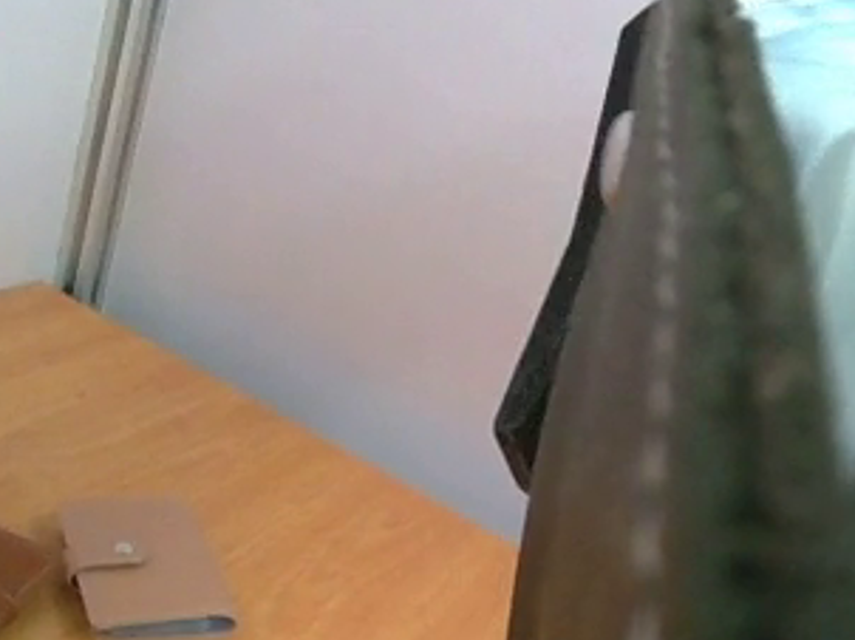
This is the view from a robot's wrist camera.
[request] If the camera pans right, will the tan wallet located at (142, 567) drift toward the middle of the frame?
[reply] no
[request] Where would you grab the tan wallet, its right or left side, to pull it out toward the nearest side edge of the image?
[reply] left
